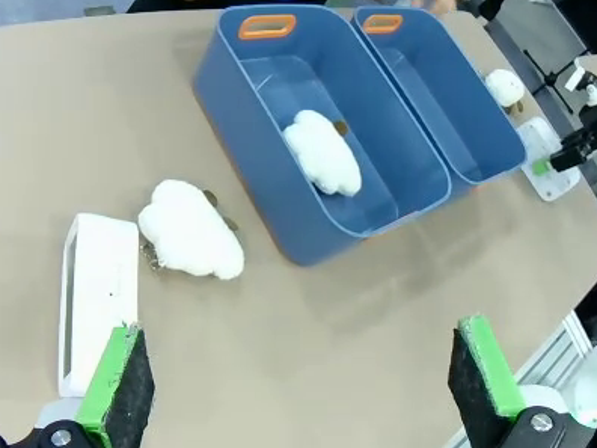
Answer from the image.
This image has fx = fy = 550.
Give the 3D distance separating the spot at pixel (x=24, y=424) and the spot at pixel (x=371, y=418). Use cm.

Approximately 32.5 cm.

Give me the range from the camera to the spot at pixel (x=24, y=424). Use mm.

The depth is 361 mm.

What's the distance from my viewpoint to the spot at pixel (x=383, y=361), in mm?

The depth is 561 mm.

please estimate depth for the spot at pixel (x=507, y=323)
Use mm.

It's roughly 691 mm from the lens.

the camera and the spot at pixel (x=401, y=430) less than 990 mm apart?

yep

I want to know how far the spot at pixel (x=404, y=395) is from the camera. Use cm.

Its depth is about 55.5 cm.

